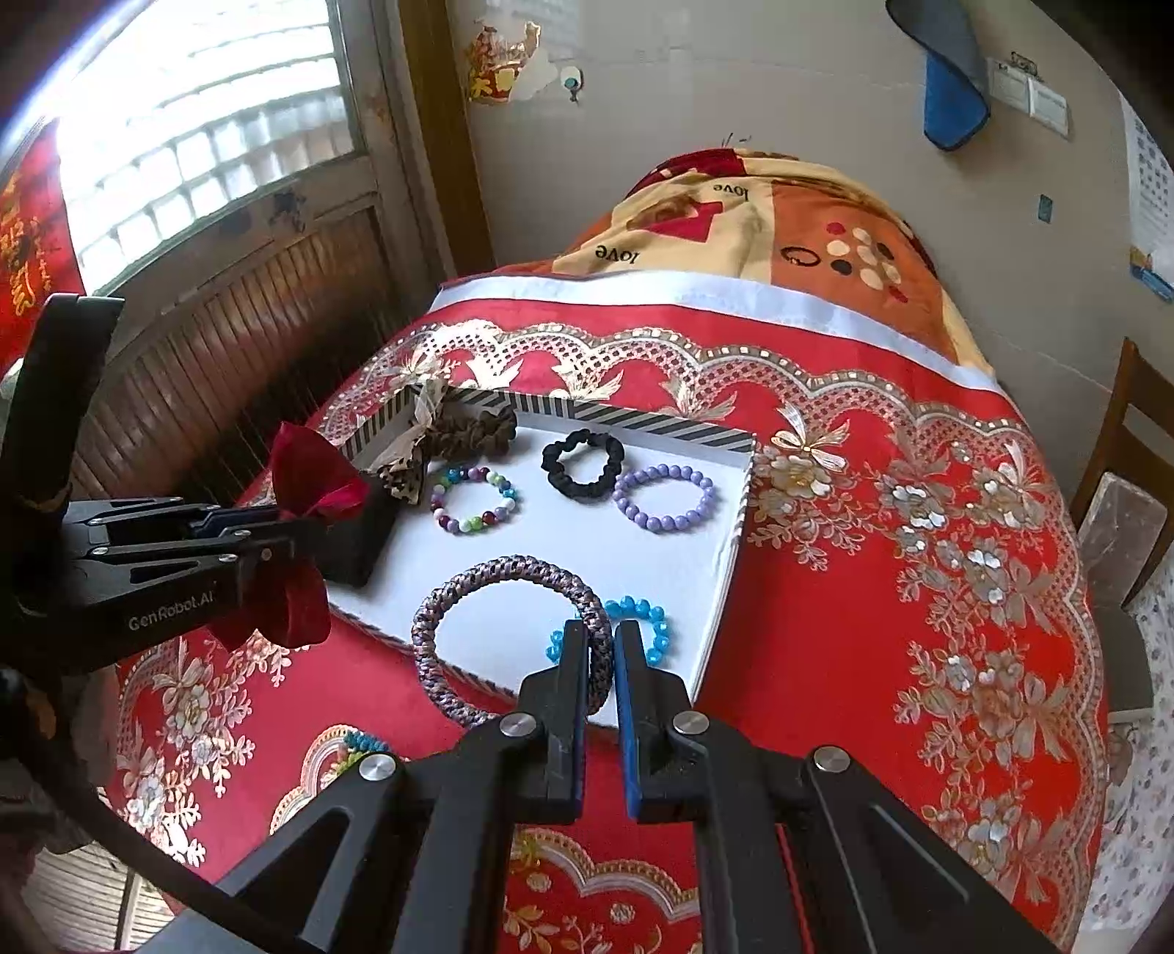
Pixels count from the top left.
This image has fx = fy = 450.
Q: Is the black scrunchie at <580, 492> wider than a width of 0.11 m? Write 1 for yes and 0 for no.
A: 0
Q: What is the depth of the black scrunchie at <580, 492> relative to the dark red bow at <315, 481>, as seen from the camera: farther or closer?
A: farther
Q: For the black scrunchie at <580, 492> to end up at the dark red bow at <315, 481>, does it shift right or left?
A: left
